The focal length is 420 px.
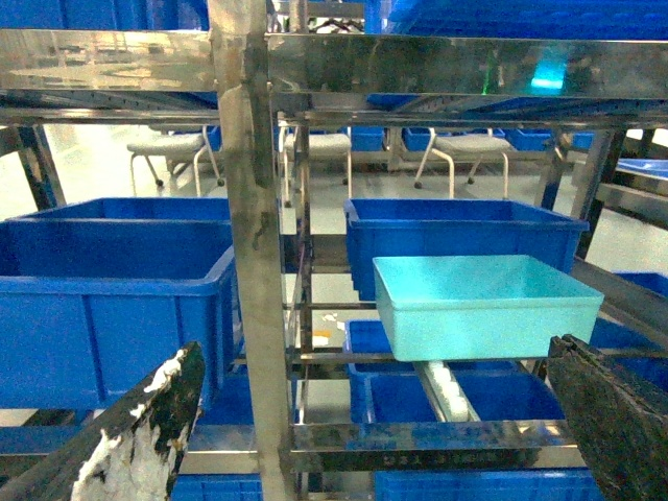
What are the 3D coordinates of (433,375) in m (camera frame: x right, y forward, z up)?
(0.132, 0.615, -0.169)

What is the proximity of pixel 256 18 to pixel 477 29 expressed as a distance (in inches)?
6.28

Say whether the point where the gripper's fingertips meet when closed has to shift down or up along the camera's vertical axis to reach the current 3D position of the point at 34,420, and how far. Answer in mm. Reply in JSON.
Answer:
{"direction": "down", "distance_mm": 175}

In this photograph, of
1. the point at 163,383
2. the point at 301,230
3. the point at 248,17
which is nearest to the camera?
the point at 163,383

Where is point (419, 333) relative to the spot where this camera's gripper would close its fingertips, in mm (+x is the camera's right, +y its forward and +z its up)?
(103, 520, -86)

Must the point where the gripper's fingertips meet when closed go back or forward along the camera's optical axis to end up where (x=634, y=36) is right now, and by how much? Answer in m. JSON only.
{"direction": "forward", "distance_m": 0.225}

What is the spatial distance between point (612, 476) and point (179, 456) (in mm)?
87

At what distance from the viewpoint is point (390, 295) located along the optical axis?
0.62 meters

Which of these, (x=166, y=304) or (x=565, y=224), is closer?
(x=166, y=304)

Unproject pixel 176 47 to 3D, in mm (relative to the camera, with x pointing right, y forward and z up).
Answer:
(-109, 277, 140)

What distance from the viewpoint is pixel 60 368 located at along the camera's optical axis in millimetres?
479

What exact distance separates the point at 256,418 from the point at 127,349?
0.17 meters

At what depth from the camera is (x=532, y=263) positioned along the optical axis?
2.691ft

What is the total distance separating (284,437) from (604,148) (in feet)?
3.31

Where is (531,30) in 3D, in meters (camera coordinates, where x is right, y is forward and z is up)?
(0.140, 0.312, 0.170)

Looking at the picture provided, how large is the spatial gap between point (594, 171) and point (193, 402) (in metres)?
1.19

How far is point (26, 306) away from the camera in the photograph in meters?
0.45

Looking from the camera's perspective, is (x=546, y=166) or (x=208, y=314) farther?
(x=546, y=166)

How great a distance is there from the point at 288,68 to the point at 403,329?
425 millimetres

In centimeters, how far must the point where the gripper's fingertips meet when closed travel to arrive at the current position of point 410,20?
28.3

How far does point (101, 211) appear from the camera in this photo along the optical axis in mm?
1077

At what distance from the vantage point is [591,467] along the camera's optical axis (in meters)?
0.09

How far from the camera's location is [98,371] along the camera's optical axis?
1.573 ft

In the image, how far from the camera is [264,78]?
28.5cm

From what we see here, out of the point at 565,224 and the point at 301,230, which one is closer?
the point at 565,224

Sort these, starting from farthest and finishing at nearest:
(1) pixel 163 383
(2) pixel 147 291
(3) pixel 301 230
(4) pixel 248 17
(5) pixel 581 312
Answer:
(3) pixel 301 230 > (5) pixel 581 312 > (2) pixel 147 291 > (4) pixel 248 17 > (1) pixel 163 383

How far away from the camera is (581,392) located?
91 millimetres
